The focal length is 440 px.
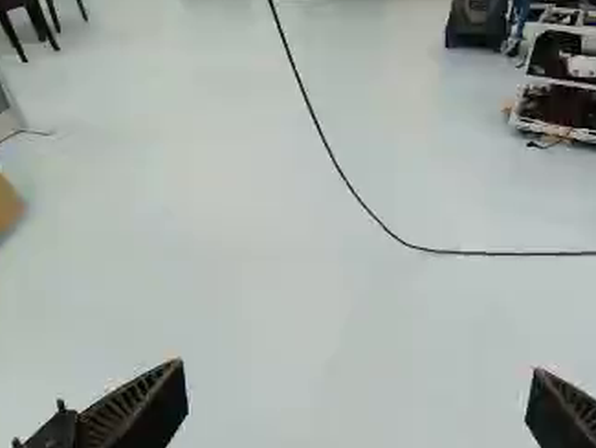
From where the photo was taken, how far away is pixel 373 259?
1.557 m

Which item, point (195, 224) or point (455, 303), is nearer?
point (455, 303)

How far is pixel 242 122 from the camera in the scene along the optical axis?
8.780ft

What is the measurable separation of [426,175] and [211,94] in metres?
1.629

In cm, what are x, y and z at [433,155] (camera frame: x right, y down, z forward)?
(70.1, -35.4, 226.4)

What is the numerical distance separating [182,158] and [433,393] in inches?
66.46

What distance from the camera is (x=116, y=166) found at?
223.5 centimetres

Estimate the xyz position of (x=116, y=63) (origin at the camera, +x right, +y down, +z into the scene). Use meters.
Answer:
(-1.366, -1.201, 3.740)

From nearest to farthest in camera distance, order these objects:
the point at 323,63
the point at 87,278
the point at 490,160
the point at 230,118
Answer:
the point at 87,278
the point at 490,160
the point at 230,118
the point at 323,63

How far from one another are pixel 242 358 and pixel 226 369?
0.177 feet

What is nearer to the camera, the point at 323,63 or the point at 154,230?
the point at 154,230

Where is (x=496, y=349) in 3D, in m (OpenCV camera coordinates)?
(0.570, 0.362, 1.179)

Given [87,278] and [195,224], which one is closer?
[87,278]

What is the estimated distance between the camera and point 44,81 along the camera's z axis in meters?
3.363

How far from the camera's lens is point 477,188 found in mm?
1963

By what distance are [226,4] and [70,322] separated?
5.354 m

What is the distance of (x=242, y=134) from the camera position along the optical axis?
99.14 inches

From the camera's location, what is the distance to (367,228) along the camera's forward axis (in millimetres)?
1727

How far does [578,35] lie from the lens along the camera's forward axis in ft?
7.638

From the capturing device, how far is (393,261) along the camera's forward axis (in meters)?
1.543

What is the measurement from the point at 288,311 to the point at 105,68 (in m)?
2.981

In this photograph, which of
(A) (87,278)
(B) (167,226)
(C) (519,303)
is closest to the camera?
(C) (519,303)

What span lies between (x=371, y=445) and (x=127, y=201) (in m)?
1.447
